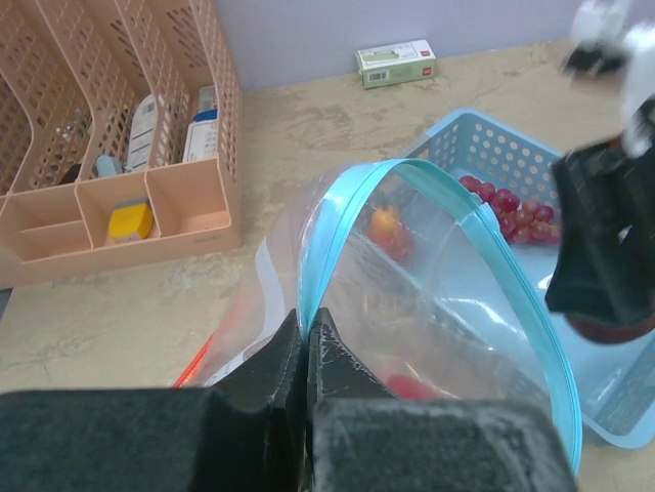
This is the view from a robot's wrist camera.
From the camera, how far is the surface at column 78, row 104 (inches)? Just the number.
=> 23.9
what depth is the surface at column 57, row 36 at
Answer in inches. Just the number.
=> 17.8
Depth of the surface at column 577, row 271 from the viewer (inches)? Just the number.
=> 9.9
